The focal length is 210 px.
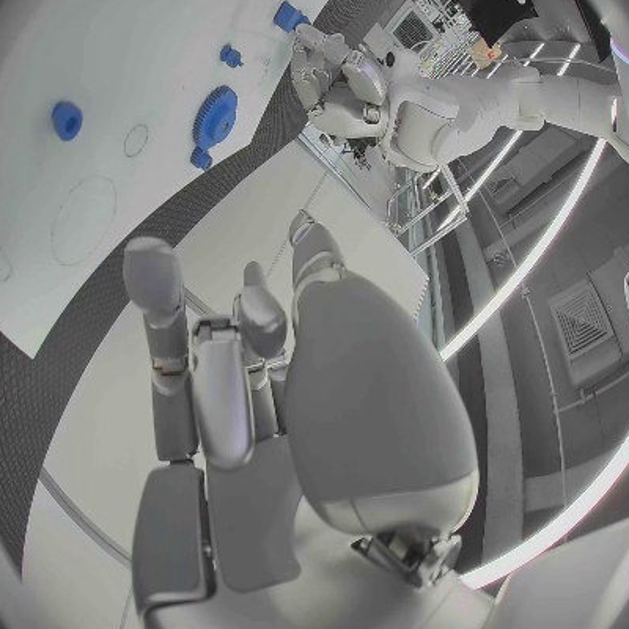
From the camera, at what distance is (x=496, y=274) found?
235.1cm

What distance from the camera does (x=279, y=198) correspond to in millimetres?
1300

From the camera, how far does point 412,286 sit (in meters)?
1.52

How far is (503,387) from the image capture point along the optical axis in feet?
5.87

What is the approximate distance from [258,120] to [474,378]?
2933 millimetres

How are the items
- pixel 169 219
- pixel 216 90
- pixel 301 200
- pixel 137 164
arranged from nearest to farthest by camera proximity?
1. pixel 137 164
2. pixel 216 90
3. pixel 169 219
4. pixel 301 200

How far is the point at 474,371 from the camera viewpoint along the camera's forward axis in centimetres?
219.4

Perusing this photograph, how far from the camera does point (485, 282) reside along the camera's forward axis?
2336 millimetres

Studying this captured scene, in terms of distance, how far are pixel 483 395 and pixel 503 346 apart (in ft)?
1.72

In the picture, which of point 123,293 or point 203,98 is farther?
point 123,293

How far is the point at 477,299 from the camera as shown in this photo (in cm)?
239.4

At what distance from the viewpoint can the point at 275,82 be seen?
248 mm

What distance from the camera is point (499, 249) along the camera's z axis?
2.31 metres

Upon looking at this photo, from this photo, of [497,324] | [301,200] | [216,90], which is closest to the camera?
[216,90]

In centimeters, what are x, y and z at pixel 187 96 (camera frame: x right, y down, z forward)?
(-11.1, -15.1, 12.8)

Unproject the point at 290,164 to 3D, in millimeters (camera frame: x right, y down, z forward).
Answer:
(-159, -777, 1244)

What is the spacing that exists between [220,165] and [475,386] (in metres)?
2.93

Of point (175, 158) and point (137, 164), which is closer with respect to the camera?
point (137, 164)

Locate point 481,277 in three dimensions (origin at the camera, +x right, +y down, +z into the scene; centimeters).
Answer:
(231.8, -39.5, 240.1)

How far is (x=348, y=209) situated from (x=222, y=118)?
4.250 ft

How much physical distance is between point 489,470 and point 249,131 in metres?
2.89

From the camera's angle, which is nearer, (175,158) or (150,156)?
(150,156)

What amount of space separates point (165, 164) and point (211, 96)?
0.234ft
